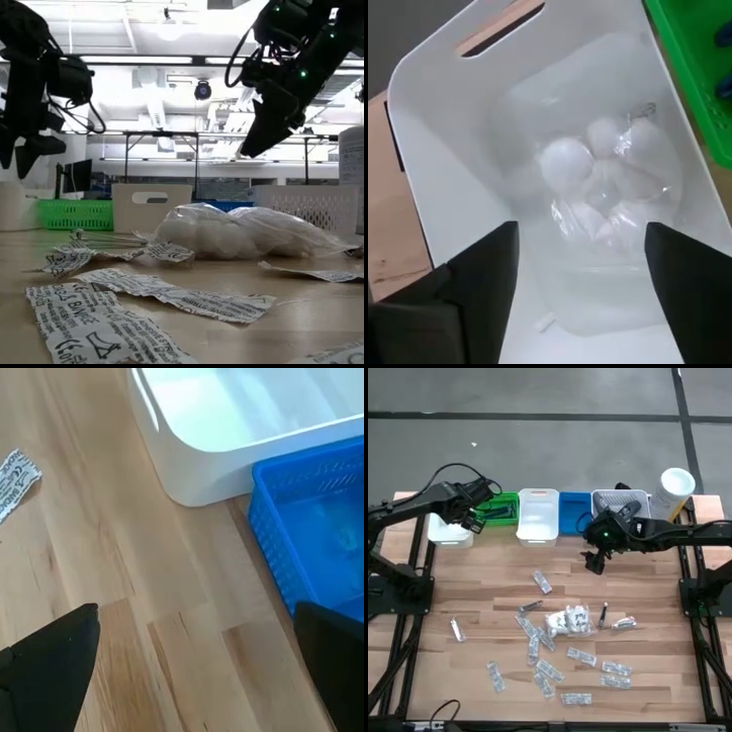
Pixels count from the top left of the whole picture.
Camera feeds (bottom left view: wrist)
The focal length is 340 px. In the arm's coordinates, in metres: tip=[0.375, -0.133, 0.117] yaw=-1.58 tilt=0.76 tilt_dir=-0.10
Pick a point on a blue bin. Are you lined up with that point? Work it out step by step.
Blue bin: at (363, 535)
Spot straight below the gripper: (169, 655)
Error right in the picture ≈ 0.155 m
Error up in the picture ≈ 0.095 m
Picture right, in the arm's axes = (cos(yaw), sin(yaw)) = (cos(-1.58), sin(-1.58)) = (-0.009, -1.000)
Picture up, in the arm's axes = (-sin(yaw), cos(yaw)) = (1.000, -0.009)
Move = error right × picture right + error up × picture up = 0.155 × (-0.009, -1.000) + 0.095 × (1.000, -0.009) = (0.094, -0.156) m
Target = tip + move = (0.375, -0.133) + (0.094, -0.156) = (0.469, -0.289) m
Distance to move = √(0.094² + (-0.156)²) = 0.182 m
Lined up (within 0.02 m)? 0.182 ≥ 0.02, so no
